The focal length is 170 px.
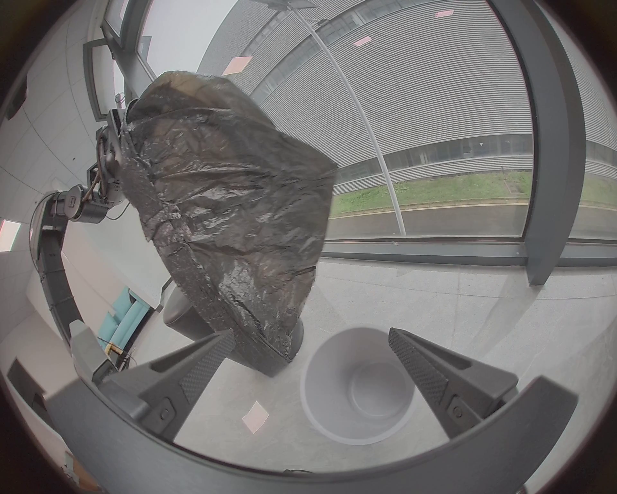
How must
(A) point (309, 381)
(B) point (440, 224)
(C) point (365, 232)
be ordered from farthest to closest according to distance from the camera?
(C) point (365, 232), (B) point (440, 224), (A) point (309, 381)

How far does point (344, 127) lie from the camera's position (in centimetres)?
44.7

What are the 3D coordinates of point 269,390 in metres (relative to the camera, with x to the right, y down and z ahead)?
(-0.148, 0.548, 0.515)

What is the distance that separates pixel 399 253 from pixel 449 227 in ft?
0.717

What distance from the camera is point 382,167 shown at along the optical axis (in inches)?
19.03

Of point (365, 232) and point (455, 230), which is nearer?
point (455, 230)

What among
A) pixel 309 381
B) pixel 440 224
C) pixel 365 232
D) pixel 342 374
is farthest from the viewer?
pixel 365 232

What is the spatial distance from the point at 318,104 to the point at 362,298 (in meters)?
0.705

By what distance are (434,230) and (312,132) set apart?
0.580m

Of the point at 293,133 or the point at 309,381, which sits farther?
the point at 293,133

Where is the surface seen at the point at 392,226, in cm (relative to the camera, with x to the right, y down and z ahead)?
(35.3, -9.0, 64.6)

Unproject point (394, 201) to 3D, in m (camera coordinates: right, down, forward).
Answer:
(0.316, -0.171, 0.553)

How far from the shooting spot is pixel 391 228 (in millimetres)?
656

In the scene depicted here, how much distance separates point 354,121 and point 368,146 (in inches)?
3.46

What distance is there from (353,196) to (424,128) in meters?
0.354

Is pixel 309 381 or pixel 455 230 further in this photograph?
pixel 455 230

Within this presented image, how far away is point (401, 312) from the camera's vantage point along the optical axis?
1.644 feet

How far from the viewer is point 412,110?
0.310 meters

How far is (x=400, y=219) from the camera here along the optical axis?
598mm

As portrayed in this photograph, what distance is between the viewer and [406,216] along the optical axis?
574 mm

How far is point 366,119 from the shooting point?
1.292 ft

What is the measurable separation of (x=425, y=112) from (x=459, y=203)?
11.81 inches

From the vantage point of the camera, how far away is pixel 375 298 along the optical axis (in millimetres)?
592
